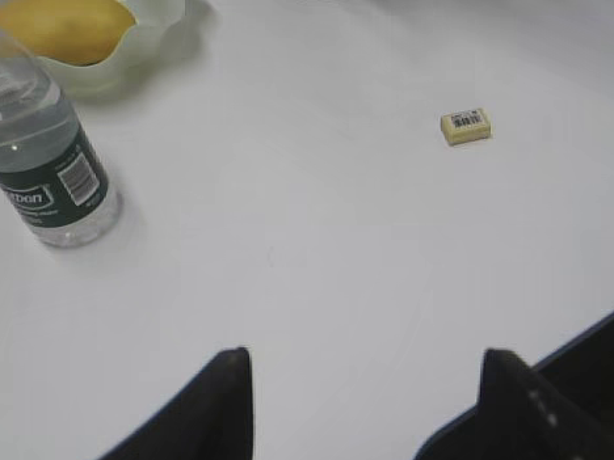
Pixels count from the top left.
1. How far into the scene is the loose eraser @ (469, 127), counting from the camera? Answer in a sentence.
From the look of it, the loose eraser @ (469, 127) is 459 millimeters from the camera.
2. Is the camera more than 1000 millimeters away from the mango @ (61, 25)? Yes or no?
No
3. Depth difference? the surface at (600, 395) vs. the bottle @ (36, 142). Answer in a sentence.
Measured from the camera, the surface at (600, 395) sits behind the bottle @ (36, 142) by 652 millimeters.
